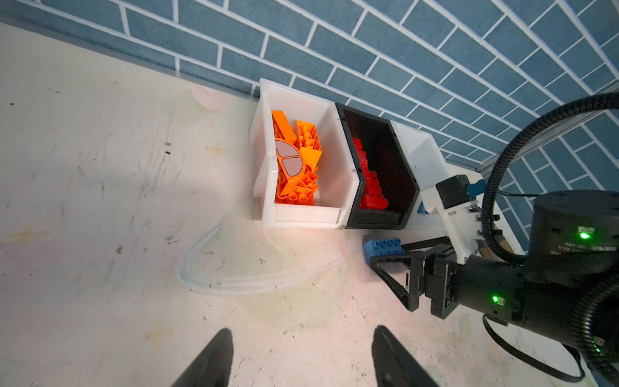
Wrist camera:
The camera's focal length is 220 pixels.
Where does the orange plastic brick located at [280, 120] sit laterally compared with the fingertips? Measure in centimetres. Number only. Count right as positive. -3.1
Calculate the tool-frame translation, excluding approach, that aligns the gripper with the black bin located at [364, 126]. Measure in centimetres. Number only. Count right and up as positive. 11.1, 3.3
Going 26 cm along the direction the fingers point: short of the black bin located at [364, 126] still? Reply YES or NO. YES
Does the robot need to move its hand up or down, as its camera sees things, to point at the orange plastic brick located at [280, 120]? up
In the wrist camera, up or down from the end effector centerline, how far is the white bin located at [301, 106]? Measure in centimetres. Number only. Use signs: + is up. 6.7
